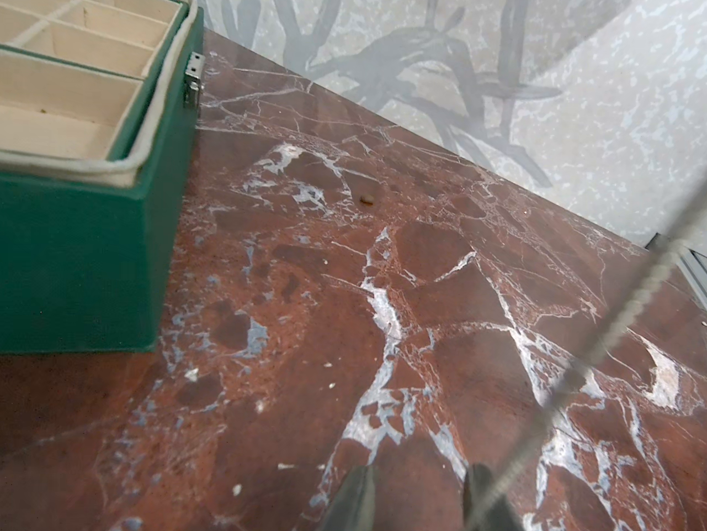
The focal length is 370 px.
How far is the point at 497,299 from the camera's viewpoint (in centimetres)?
21.8

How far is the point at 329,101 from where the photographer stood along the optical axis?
0.408 m

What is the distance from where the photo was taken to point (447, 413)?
5.83 inches

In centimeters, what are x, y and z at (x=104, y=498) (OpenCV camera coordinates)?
(-6.2, 5.6, 10.7)

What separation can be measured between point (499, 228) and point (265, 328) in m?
0.214

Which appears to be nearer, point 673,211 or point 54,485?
point 54,485

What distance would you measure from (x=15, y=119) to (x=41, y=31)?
51 millimetres

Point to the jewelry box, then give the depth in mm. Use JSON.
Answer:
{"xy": [21, 264], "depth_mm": 114}

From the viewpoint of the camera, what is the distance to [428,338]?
0.585 feet

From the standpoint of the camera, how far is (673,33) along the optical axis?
0.335 meters

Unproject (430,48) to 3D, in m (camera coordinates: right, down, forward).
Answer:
(0.096, -0.243, 0.441)

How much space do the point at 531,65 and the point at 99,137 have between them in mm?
421

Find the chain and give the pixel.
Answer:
[628, 300]

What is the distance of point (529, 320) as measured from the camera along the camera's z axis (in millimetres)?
211

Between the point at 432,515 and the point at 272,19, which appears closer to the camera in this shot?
the point at 432,515

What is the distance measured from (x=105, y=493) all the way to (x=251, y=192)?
0.160 metres

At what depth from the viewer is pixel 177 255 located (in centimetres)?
18.1

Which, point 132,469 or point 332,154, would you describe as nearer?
point 132,469

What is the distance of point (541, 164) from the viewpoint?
17.33 inches
